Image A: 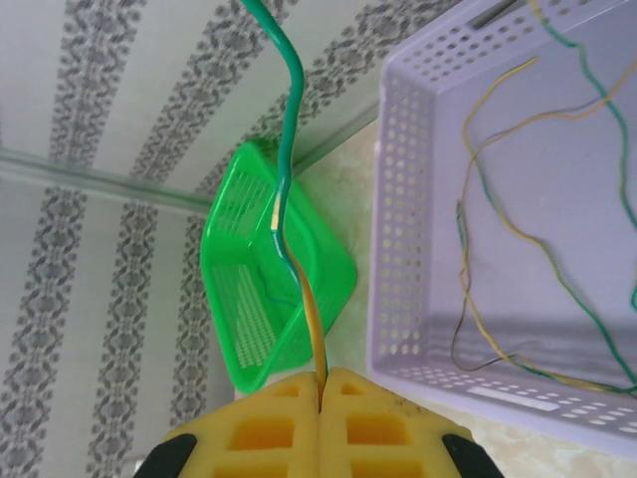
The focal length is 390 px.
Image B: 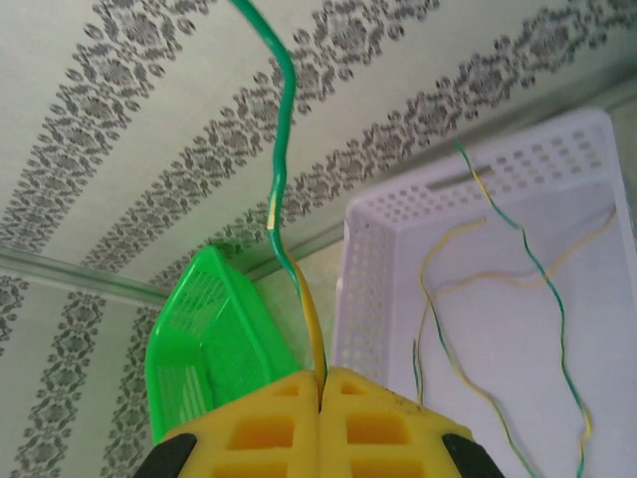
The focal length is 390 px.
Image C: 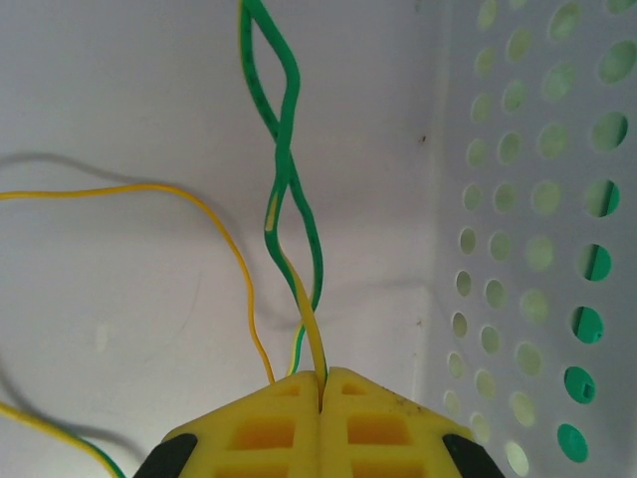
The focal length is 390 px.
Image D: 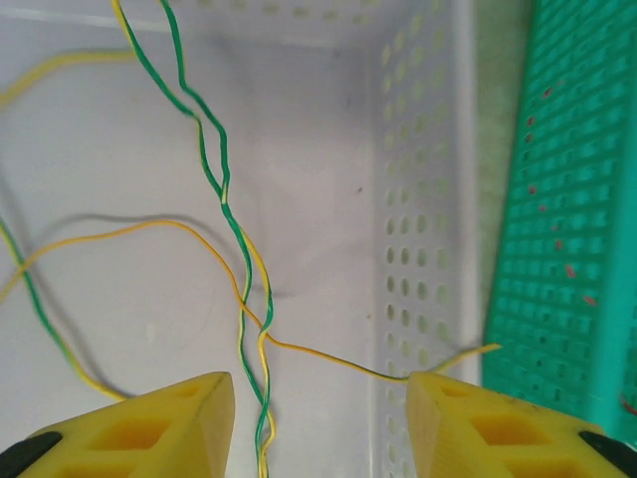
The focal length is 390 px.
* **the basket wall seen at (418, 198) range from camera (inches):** 6.7
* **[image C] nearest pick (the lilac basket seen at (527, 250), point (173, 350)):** lilac basket seen at (527, 250)
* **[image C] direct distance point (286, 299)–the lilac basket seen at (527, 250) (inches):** 3.1
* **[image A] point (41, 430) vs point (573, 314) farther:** point (41, 430)
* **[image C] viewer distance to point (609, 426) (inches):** 3.0
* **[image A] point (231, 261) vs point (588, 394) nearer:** point (588, 394)
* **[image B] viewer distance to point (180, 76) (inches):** 14.8
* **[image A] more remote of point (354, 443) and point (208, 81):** point (208, 81)
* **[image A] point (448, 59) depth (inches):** 15.8
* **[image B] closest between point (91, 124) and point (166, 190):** point (91, 124)
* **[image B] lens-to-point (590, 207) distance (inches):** 13.2
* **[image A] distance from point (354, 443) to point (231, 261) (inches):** 27.7
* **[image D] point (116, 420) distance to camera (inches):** 2.8
